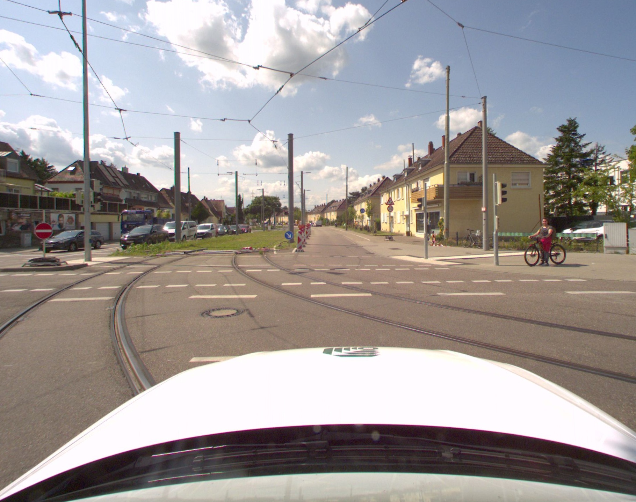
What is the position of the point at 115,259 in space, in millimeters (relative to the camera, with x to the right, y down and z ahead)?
(-9119, 322, 16427)

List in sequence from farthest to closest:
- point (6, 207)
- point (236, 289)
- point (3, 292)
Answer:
1. point (6, 207)
2. point (3, 292)
3. point (236, 289)

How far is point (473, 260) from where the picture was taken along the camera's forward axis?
13956 millimetres

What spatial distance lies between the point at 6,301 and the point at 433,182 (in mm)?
28168

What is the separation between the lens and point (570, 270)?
10667 mm

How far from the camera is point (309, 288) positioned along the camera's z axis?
26.7ft

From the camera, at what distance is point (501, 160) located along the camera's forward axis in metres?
26.7

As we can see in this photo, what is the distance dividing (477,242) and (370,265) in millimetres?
9626

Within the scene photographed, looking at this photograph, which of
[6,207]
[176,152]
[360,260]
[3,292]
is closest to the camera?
[3,292]

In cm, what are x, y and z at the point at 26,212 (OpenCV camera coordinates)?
(-2406, -334, 3026)

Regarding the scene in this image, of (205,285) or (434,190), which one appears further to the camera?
(434,190)

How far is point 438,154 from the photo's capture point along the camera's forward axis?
34334mm

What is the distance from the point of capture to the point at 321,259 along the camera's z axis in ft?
51.4

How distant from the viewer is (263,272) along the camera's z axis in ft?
36.4

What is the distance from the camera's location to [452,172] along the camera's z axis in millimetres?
26678

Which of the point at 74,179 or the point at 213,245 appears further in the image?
the point at 74,179

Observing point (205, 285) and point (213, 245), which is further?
point (213, 245)

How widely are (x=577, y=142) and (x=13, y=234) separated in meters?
58.8

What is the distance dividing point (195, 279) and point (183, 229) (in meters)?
23.4

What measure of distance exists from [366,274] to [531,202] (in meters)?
23.8

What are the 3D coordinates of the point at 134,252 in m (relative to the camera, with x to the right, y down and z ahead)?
(-9.80, 0.02, 19.38)

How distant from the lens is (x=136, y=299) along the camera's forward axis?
735 cm

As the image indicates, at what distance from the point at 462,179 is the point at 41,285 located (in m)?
26.8
